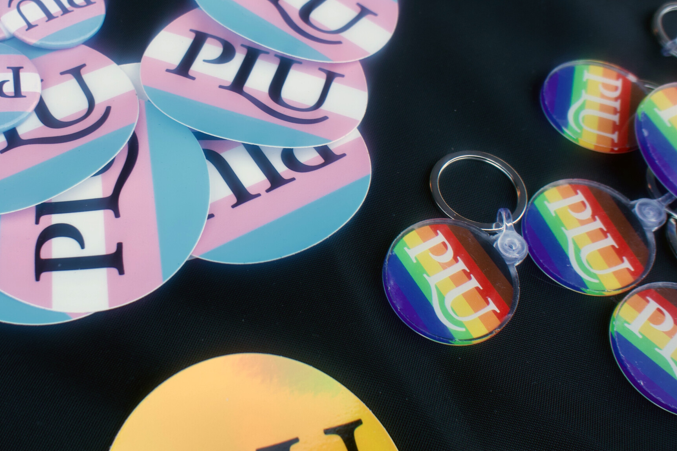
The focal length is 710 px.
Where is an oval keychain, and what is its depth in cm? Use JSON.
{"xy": [457, 265], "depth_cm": 18.8}
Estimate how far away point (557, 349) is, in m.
0.183
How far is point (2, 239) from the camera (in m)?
0.176
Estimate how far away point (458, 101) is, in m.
0.219
